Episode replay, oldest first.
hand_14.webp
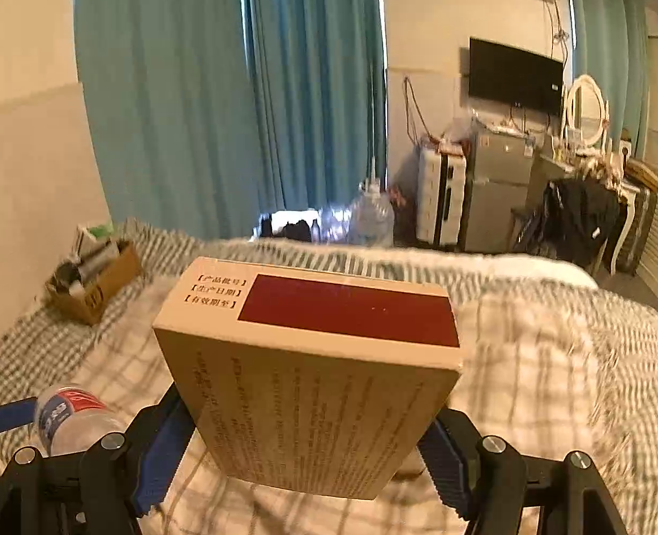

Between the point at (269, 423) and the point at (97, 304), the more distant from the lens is the point at (97, 304).
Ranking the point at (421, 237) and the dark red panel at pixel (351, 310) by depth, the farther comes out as the point at (421, 237).
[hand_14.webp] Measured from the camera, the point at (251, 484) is 29 centimetres away.
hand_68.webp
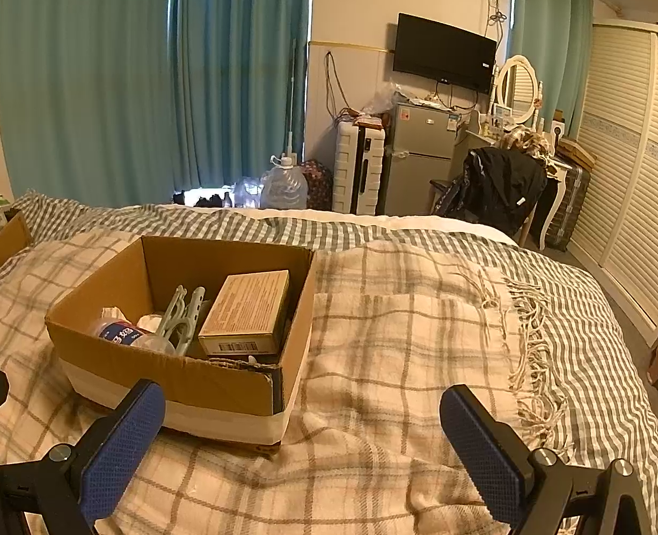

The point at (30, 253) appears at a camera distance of 43 centimetres.
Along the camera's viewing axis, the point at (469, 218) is 138 centimetres out.
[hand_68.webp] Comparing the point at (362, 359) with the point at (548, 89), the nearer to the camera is the point at (362, 359).
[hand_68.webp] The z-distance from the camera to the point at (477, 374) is 33 centimetres.
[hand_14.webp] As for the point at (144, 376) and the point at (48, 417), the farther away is the point at (144, 376).
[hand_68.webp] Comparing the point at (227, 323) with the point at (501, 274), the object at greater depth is the point at (501, 274).
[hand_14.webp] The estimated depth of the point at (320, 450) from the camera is 10 centimetres.
